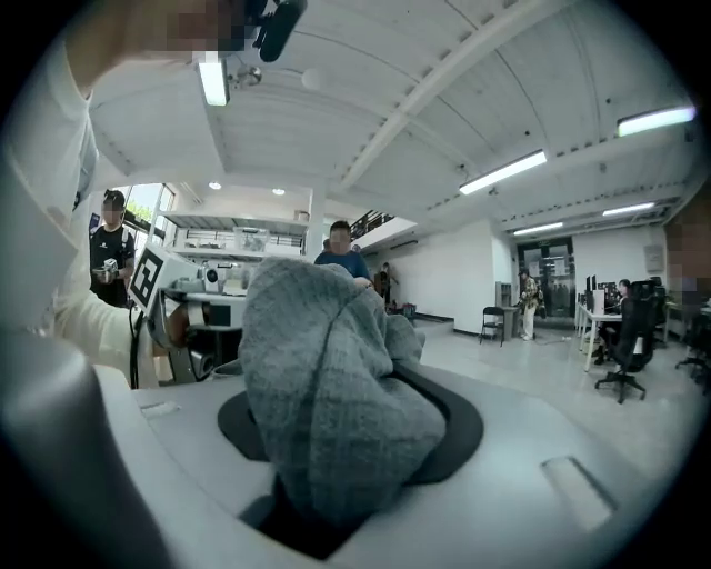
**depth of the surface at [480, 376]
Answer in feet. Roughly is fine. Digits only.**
6

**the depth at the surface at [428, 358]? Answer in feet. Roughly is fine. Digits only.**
8

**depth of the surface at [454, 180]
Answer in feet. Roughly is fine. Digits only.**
8

